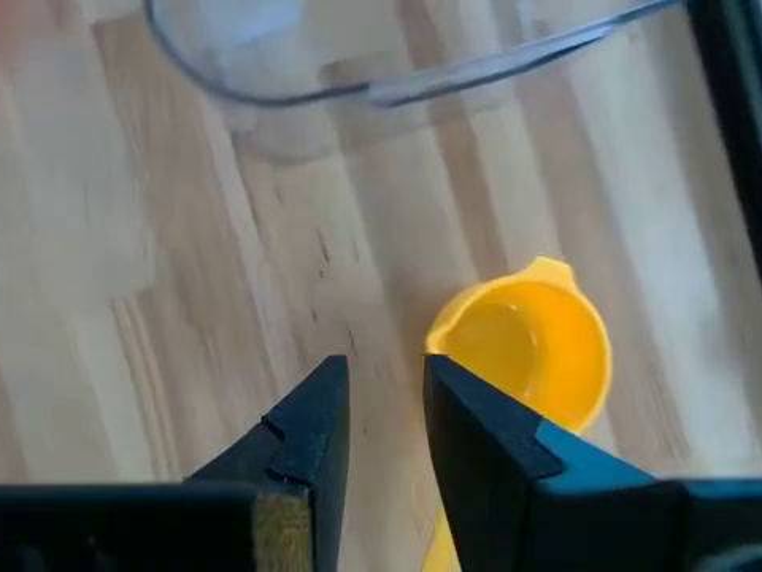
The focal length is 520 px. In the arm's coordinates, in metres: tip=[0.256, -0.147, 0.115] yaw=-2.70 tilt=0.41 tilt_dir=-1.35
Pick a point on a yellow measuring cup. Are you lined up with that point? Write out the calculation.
Yellow measuring cup: at (518, 328)
Going straight down, the gripper lands at: (338, 339)
Gap right in the picture ≈ 0.083 m
Gap up in the picture ≈ 0.005 m
Picture right, in the arm's axes = (cos(yaw), sin(yaw)) = (cos(-2.70), sin(-2.70)) = (-0.904, -0.427)
Picture up, in the arm's axes = (-sin(yaw), cos(yaw)) = (0.427, -0.904)
Move = gap right * picture right + gap up * picture up = 0.083 * (-0.904, -0.427) + 0.005 * (0.427, -0.904) = (-0.073, -0.040) m
Target = tip + move = (0.256, -0.147) + (-0.073, -0.040) = (0.183, -0.187) m
Distance to move = sqrt((-0.073)^2 + (-0.040)^2) = 0.083 m
Lined up (within 0.02 m)? 0.083 >= 0.02, so no
